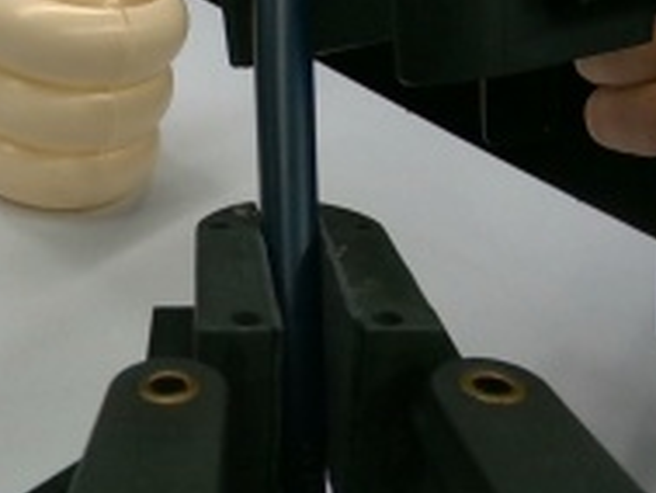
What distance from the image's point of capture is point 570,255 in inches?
18.19

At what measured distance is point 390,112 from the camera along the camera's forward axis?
1.755ft

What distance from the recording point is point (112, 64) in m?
0.291

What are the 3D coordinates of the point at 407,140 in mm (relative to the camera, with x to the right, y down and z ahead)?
(51, -71, 512)

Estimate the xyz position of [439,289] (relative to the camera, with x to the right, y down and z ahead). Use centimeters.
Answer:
(5.4, 2.1, 39.1)

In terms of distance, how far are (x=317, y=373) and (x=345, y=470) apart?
13 mm

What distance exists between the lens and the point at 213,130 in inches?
17.32

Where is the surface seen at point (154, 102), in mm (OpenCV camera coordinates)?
(-77, -64, 325)

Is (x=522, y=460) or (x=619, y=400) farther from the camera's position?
(x=619, y=400)

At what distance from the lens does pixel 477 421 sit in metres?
0.067

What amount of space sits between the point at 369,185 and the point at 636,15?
1.096 ft

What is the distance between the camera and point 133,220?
351 mm

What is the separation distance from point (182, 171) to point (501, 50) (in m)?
0.312

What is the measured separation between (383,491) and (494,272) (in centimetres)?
35.1

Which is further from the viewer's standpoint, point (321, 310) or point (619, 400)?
point (619, 400)

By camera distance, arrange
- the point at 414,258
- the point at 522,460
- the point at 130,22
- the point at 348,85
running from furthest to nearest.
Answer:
the point at 348,85 → the point at 414,258 → the point at 130,22 → the point at 522,460

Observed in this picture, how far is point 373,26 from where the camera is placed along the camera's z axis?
0.151 m

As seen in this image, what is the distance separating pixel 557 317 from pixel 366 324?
351mm

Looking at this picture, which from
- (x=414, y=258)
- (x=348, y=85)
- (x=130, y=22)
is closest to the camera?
(x=130, y=22)

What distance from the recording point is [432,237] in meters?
0.428

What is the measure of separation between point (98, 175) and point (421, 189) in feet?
0.696

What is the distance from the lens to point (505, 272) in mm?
426

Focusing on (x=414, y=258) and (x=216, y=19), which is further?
(x=216, y=19)
